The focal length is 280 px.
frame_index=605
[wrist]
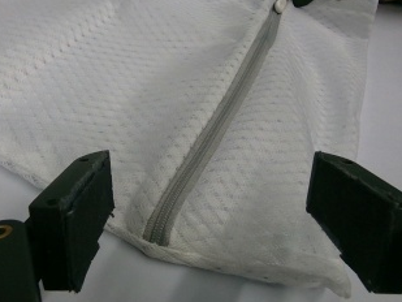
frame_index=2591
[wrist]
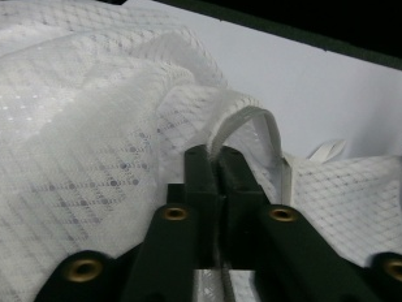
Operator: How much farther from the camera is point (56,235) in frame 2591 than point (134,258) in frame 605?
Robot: 2.6 inches.
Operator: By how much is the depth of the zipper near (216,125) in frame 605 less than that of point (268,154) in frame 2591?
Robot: 1.6 inches.
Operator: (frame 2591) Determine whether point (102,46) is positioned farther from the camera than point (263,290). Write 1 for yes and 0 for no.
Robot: 1
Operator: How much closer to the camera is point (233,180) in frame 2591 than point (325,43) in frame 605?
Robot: 6.6 inches.
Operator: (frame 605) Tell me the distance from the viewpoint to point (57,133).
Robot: 5.6 inches.
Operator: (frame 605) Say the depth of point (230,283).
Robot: 4.8 inches.
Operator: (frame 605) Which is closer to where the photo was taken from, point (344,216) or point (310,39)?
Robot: Point (344,216).
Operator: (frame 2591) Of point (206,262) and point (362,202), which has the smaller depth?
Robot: Point (206,262).
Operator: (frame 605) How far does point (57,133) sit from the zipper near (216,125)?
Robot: 3.4 inches.
